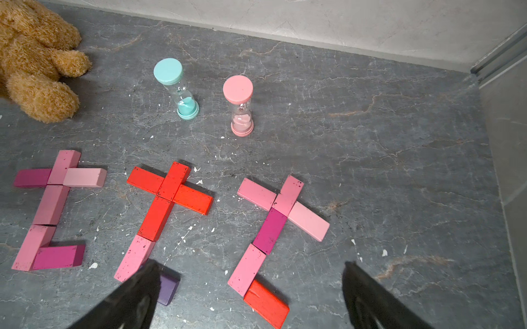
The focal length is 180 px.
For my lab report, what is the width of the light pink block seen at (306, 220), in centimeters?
approx. 3.0 cm

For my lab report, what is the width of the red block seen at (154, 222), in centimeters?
approx. 3.3 cm

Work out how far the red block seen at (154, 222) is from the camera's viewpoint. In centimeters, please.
approx. 29.0 cm

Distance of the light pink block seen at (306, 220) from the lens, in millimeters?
approx. 287 mm

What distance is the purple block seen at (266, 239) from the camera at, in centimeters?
approx. 28.0 cm

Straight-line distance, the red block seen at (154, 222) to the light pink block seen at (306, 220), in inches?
approx. 9.3 in

